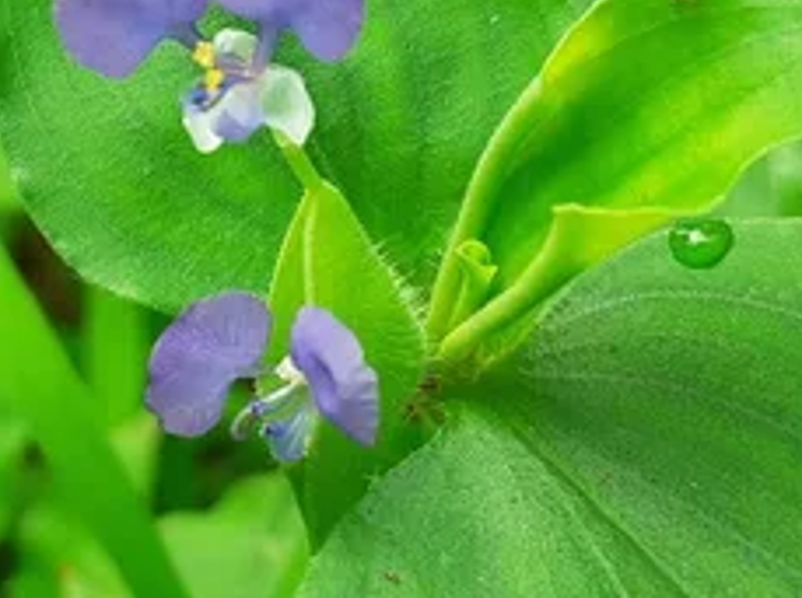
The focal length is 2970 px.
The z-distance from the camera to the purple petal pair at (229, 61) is 19 centimeters.
